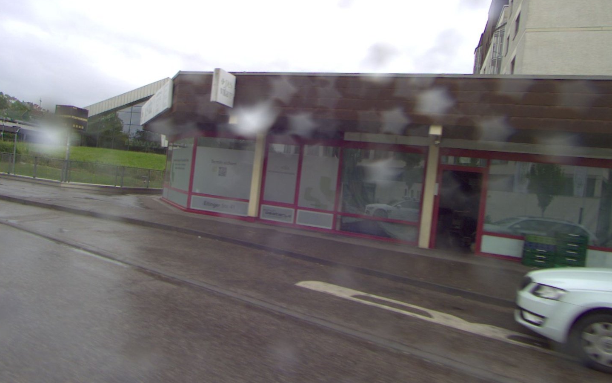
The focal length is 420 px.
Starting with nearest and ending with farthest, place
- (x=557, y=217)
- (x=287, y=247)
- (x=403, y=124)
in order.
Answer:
1. (x=287, y=247)
2. (x=403, y=124)
3. (x=557, y=217)

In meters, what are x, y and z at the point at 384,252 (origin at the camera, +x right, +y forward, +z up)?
(1.80, 10.04, -1.37)

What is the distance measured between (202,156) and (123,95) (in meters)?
68.2

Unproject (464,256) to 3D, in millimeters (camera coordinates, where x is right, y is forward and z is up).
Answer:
(3993, 11077, -1582)

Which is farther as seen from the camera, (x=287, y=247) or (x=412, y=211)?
(x=412, y=211)

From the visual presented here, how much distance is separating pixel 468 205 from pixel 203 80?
9.77 meters

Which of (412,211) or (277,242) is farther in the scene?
(412,211)

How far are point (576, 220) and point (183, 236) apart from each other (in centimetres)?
956

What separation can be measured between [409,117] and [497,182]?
3.43m

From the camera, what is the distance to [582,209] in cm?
1099

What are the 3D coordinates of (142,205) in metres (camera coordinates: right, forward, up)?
(-6.01, 14.94, -0.48)

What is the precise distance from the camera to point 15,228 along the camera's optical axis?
7.97 metres

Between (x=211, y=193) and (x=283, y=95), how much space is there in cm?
465

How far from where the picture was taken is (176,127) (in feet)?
51.5

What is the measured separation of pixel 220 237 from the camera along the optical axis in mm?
9335

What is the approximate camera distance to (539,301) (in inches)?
205

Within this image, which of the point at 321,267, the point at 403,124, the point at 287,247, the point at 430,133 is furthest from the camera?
the point at 403,124

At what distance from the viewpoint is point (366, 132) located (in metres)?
12.3

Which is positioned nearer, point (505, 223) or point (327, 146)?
point (505, 223)

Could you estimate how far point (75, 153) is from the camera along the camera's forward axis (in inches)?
2287

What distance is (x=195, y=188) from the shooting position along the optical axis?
45.8 ft

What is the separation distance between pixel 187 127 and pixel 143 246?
805 cm

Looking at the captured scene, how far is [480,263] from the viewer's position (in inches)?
404
